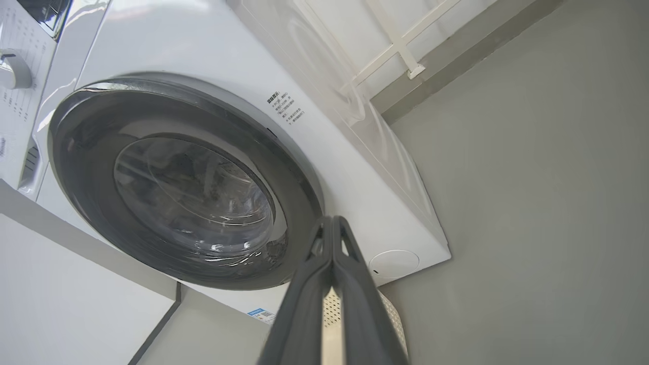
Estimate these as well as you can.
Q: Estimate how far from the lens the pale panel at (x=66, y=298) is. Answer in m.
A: 1.340 m
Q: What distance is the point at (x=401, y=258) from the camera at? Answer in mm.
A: 510 mm
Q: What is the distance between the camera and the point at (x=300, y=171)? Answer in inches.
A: 13.5 in
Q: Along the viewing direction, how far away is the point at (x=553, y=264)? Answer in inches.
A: 15.6 in
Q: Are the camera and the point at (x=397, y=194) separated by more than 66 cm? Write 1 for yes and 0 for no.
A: 0
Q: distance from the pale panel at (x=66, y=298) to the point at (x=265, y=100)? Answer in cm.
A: 187.9 cm
